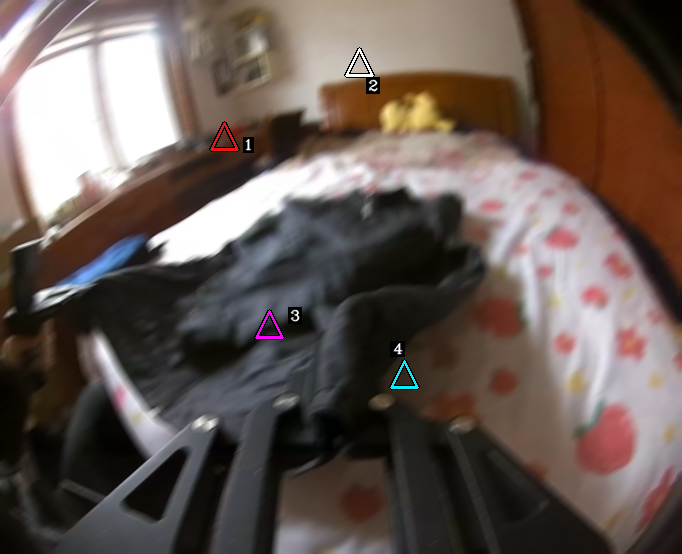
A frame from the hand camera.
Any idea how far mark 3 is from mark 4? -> 0.16 metres
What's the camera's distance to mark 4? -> 0.25 metres
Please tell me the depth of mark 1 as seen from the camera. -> 1.61 metres
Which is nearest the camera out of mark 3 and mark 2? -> Mark 3
